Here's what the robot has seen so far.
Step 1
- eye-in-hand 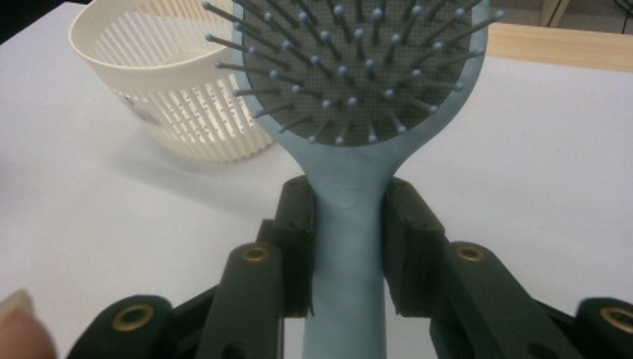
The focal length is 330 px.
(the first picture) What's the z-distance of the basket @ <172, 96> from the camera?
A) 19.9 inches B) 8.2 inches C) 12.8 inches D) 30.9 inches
B) 8.2 inches
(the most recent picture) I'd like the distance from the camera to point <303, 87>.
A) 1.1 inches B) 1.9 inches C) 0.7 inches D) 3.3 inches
D) 3.3 inches
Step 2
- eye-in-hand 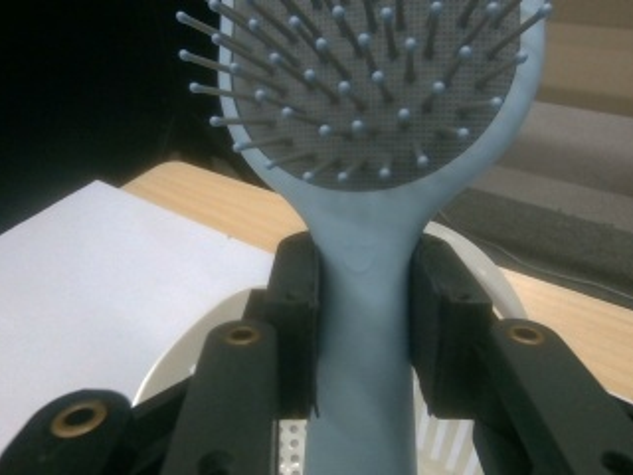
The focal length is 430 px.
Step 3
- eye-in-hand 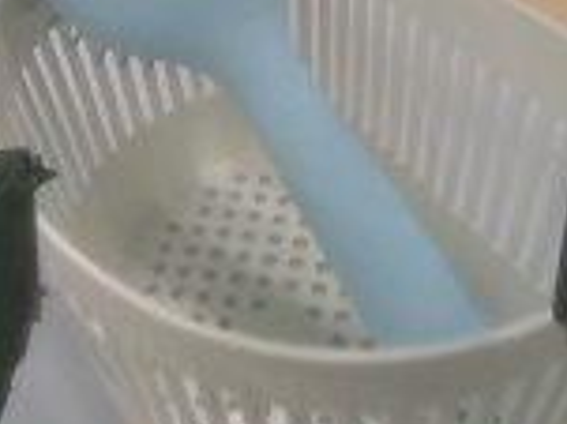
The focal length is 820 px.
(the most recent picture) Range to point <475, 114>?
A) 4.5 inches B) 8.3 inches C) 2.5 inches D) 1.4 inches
B) 8.3 inches
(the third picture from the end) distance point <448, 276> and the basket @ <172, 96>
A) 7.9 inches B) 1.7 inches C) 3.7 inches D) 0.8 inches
A) 7.9 inches
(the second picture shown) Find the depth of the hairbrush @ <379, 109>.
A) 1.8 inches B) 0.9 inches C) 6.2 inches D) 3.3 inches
D) 3.3 inches
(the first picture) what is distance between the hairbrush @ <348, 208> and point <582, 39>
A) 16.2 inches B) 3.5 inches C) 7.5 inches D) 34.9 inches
A) 16.2 inches
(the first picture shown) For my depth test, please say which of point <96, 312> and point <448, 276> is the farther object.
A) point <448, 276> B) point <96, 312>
B) point <96, 312>
